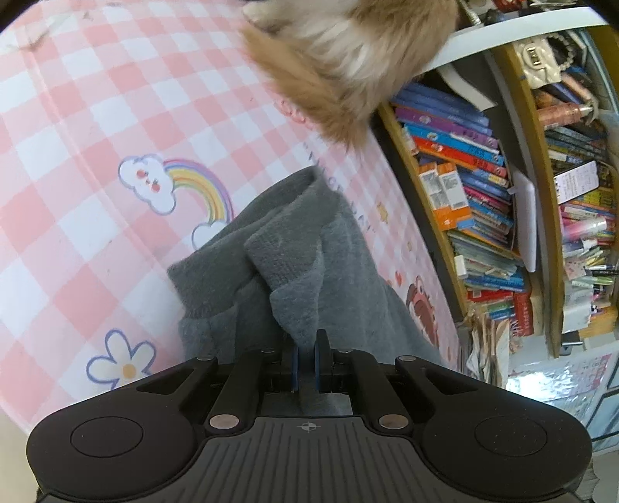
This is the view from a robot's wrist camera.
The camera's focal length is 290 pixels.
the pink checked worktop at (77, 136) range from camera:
106 millimeters
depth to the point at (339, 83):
312 millimeters
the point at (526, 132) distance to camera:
444 millimeters
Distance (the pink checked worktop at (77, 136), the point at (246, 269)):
123 millimeters
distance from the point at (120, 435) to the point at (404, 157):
594 millimeters
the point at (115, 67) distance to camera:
124 millimeters
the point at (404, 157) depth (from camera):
528 millimeters
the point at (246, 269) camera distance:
138 millimeters
